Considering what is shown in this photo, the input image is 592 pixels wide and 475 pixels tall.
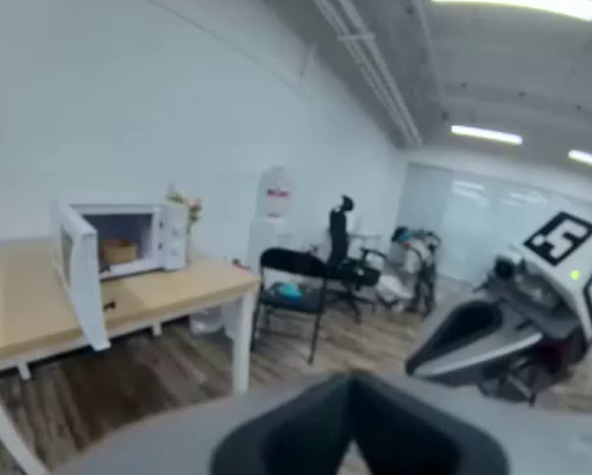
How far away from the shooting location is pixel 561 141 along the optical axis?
3219 mm

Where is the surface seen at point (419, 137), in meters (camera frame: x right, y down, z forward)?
(2.478, -2.108, 4.458)

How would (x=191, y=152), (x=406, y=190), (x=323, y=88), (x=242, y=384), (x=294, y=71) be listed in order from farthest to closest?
(x=406, y=190) > (x=323, y=88) > (x=294, y=71) > (x=191, y=152) > (x=242, y=384)

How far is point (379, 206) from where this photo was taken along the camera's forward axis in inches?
197.74

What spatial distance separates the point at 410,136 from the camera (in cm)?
449.2

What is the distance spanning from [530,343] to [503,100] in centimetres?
555.8

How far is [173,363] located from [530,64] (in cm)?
543.0

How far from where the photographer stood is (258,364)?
5.068ft

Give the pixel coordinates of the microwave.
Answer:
(132, 240)

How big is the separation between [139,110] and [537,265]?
181.6 centimetres

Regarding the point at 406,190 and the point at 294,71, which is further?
the point at 406,190

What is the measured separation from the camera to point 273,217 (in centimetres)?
222.7

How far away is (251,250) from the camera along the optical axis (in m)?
2.323

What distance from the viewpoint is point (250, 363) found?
1.547m

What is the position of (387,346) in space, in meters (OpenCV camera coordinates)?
(0.757, 0.945, 1.884)

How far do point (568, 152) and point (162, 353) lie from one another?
729.7 cm

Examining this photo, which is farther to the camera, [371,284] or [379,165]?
[379,165]

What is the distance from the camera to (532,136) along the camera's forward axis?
3640 mm
